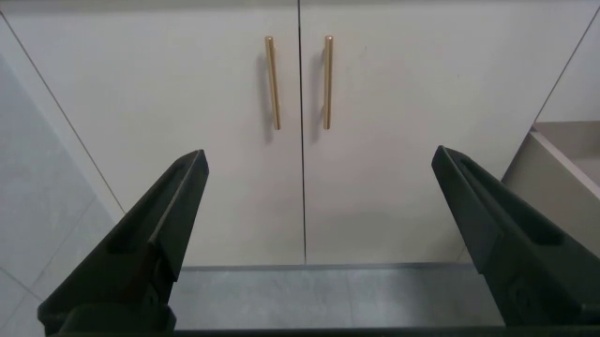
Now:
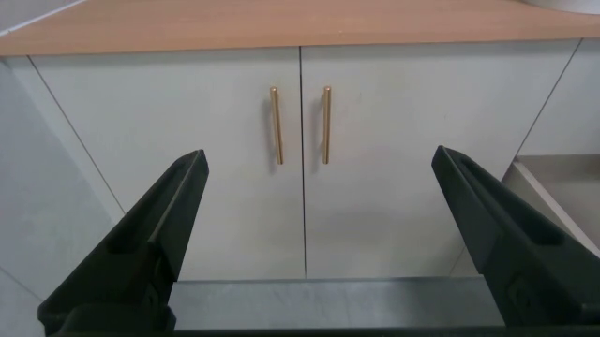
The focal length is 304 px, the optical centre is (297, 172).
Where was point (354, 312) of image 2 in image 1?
[357, 300]
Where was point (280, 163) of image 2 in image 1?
[277, 128]
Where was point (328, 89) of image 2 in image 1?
[330, 39]
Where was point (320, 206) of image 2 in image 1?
[320, 181]
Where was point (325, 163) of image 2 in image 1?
[326, 129]
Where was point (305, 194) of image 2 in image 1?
[304, 167]
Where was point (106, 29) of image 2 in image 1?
out of view
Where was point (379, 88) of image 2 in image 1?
[386, 40]
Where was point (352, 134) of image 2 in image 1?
[355, 96]
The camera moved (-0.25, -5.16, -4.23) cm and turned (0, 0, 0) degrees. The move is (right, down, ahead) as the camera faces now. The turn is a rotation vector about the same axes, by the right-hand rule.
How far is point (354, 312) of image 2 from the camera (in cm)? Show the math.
Match in image 1: (357, 300)
Lens distortion: small
Corrected for the turn = (357, 300) rotated by (0, 0, 0) degrees = (357, 300)
Shift in y = 300 - 312 = -12 px
Pixels from centre = 300 - 172 = 128 px
Depth = (focal length × move down - pixels from centre × move ahead) / shift = (304 × (-5.16) - 128 × (-4.23)) / (-12) = (-1568.64 - (-541.44)) / (-12) = -1027.2 / (-12) = 85.6 cm
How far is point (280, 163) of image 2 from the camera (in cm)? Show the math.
Match in image 1: (277, 128)
Lens distortion: small
Corrected for the turn = (277, 128) rotated by (0, 0, 0) degrees = (277, 128)
Shift in y = 128 - 163 = -35 px
Pixels from centre = 128 - 172 = -44 px
Depth = (focal length × move down - pixels from centre × move ahead) / shift = (304 × (-5.16) - (-44) × (-4.23)) / (-35) = (-1568.64 - 186.12) / (-35) = -1754.76 / (-35) = 50.1 cm
